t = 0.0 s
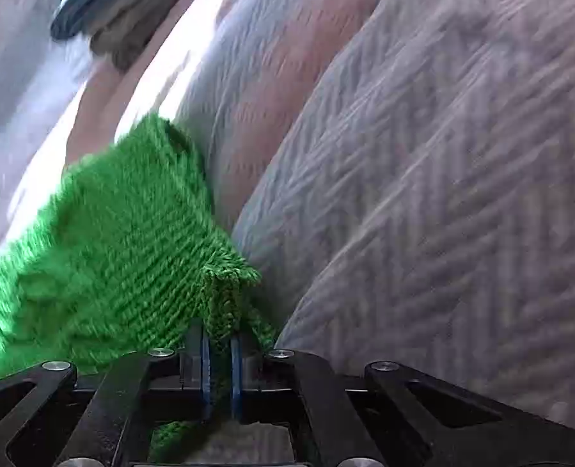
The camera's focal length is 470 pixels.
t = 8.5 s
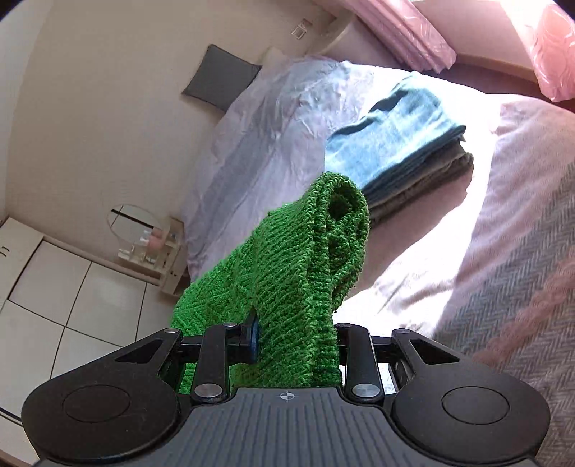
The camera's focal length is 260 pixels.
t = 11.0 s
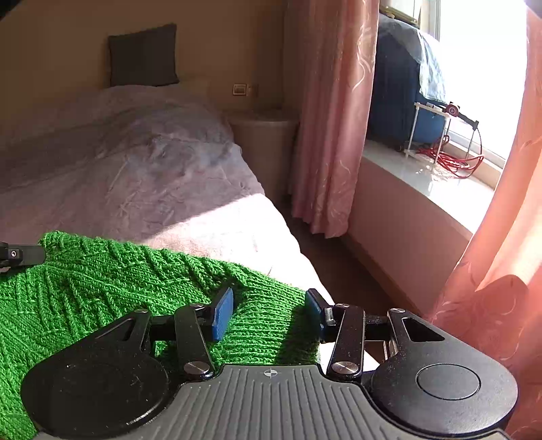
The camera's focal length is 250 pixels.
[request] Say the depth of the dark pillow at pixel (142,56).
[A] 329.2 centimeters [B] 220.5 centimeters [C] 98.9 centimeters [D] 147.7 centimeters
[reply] C
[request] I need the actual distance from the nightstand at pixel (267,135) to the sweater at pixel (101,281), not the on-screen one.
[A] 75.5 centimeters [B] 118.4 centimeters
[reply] B
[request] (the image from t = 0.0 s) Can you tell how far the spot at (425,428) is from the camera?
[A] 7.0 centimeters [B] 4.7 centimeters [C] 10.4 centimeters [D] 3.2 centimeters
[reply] A
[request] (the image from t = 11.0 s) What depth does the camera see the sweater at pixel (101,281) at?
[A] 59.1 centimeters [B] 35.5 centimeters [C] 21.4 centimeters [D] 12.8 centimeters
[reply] D
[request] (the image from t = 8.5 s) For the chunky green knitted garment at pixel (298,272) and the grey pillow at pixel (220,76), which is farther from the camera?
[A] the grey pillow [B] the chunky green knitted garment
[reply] A
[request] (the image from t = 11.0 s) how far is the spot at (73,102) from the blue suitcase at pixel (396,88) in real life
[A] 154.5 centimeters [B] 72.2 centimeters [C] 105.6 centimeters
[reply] A
